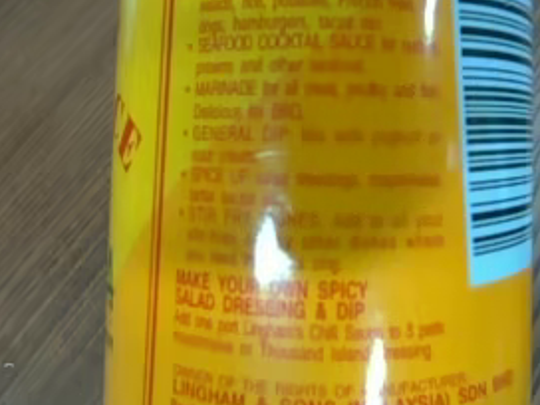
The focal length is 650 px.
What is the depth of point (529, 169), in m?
0.07
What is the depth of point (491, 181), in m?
0.06
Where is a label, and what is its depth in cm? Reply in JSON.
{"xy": [318, 344], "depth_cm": 5.6}
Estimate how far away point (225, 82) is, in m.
0.06
